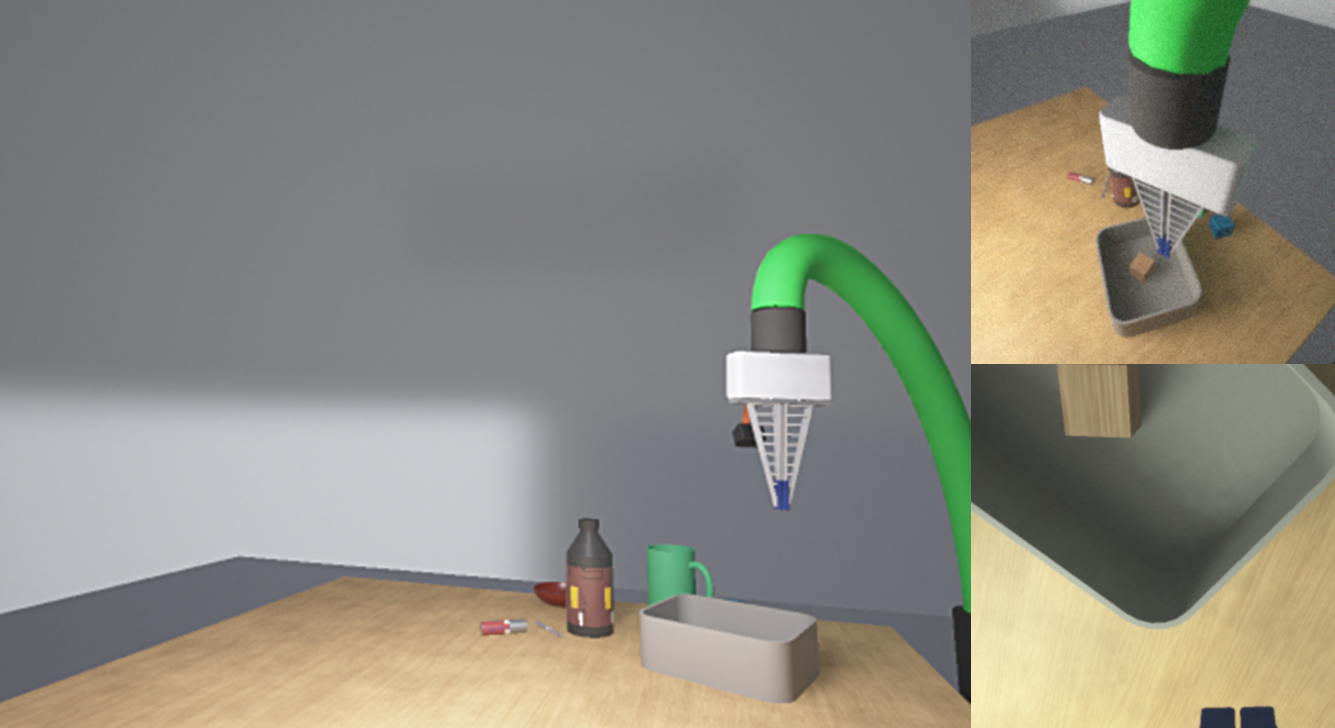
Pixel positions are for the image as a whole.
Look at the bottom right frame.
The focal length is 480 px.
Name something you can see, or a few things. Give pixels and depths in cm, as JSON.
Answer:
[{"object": "bin", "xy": [1110, 496], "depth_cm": 28.5}, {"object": "block", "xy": [1100, 396], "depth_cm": 23.2}]

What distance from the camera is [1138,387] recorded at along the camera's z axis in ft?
0.832

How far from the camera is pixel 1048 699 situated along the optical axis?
1.191 feet

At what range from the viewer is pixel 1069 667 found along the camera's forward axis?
0.347 meters

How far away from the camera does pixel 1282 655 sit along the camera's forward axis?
0.315 metres

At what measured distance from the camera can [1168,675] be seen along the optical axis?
33.7cm

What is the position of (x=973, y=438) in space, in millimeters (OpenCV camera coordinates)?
(-95, -57, 277)

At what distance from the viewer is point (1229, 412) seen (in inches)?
9.98

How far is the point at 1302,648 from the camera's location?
0.310 meters

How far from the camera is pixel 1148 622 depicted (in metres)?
0.247
